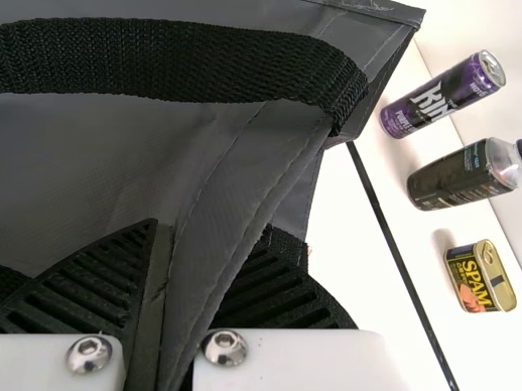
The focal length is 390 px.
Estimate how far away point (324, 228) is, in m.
0.48
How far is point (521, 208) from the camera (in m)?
0.67
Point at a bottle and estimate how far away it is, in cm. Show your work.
Location: (490, 167)
Endpoints: (464, 148), (477, 200)
Apparent size = √((477 - 464)² + (200 - 148)²) = 54 px
True size ≈ 7.2 cm
Depth = focal length × true size / apparent size = 390 × 7.2 / 54 = 52.0 cm
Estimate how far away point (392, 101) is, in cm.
64.5
